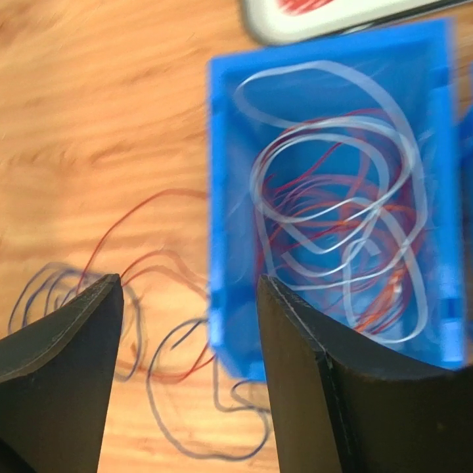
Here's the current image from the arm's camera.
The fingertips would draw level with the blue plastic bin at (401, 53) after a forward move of 17 centimeters.
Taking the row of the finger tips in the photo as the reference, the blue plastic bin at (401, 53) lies above it.
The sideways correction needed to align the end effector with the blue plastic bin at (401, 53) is 13 centimeters right.
